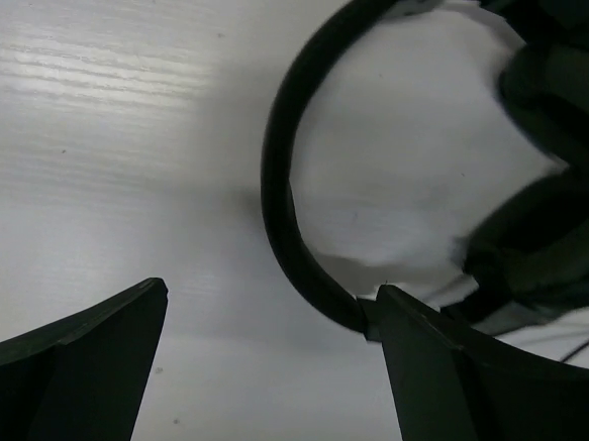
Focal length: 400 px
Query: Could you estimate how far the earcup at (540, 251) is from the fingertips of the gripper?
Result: 5.1 in.
